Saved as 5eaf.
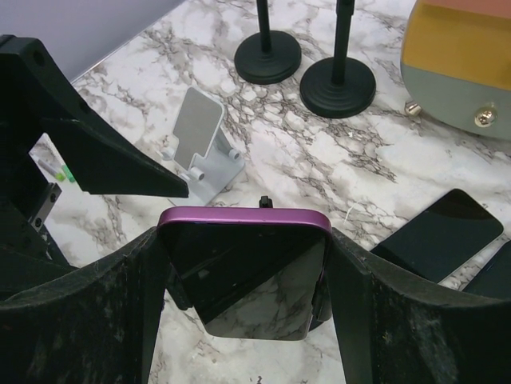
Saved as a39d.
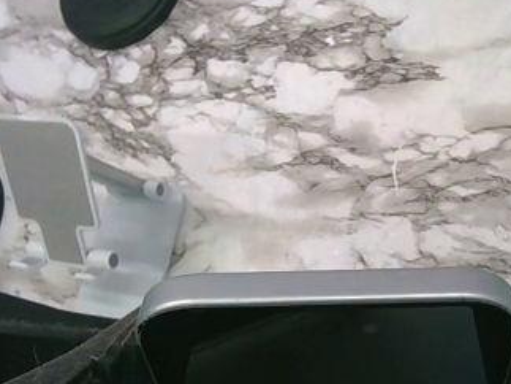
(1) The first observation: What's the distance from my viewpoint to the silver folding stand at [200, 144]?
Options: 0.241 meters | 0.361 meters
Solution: 0.361 meters
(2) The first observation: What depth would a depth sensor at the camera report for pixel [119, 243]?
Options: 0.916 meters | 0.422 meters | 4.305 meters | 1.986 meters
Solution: 0.422 meters
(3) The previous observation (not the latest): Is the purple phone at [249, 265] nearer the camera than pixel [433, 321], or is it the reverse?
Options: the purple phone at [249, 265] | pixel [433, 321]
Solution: pixel [433, 321]
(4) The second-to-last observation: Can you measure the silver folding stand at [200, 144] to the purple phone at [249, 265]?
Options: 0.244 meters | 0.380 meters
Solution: 0.244 meters
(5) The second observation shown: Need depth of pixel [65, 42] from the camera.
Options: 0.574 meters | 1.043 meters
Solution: 0.574 meters
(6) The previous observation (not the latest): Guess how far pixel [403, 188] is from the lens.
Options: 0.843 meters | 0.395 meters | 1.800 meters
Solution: 0.395 meters
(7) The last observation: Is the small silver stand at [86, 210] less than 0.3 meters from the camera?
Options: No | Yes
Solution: No
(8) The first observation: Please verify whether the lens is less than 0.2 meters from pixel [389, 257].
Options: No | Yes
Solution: No
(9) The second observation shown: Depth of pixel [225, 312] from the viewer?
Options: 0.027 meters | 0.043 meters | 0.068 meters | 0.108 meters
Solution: 0.108 meters
